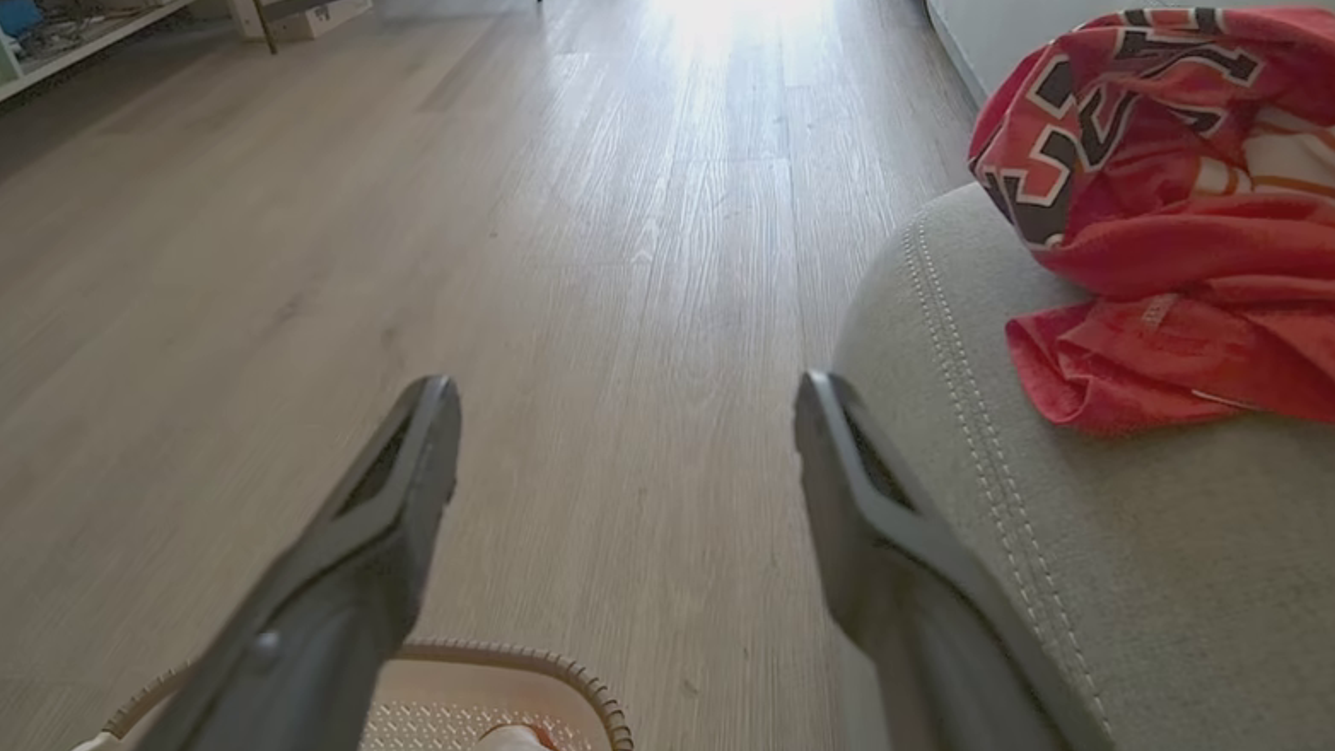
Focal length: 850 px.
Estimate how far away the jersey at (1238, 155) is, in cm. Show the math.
Actual span ≈ 13.3 cm
Edge pixels: (1231, 9), (1253, 412)
Apparent span = √((1253 - 1231)² + (412 - 9)²) = 404 px
Depth = focal length · actual span / apparent span = 850 · 13.3 / 404 = 28.0 cm
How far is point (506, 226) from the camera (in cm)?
127.0
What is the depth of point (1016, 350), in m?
0.33
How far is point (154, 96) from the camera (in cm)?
212.9
